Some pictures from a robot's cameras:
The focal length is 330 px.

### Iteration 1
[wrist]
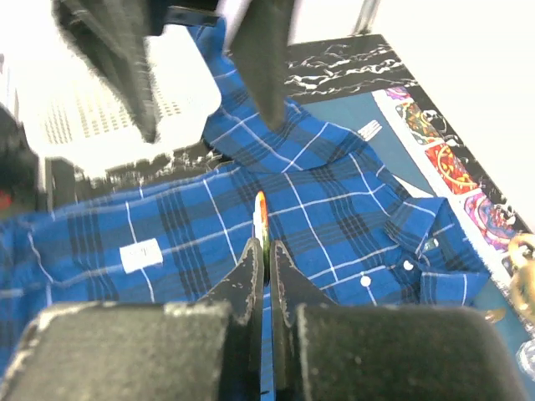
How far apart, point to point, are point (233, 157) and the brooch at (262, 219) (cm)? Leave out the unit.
41.6

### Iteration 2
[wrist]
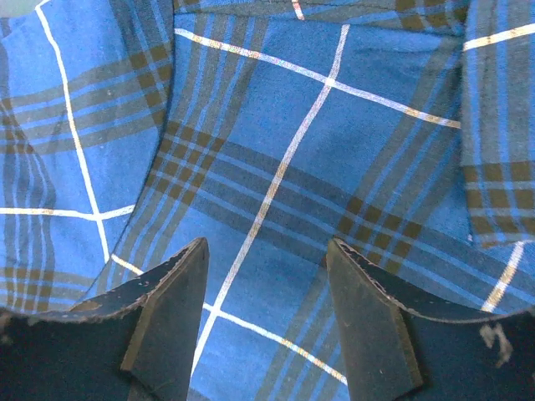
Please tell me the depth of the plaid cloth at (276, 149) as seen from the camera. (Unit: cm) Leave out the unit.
15.6
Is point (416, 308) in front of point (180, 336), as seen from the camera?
Yes.
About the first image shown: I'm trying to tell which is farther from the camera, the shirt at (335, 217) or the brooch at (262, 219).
shirt
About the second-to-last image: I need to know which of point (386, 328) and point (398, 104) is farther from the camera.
point (398, 104)
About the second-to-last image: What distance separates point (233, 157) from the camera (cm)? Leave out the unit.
54.4
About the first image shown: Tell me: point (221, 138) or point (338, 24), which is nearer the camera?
point (221, 138)
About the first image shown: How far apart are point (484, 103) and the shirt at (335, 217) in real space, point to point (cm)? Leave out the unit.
35.6
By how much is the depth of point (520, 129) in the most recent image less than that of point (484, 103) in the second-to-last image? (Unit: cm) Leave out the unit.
46.7
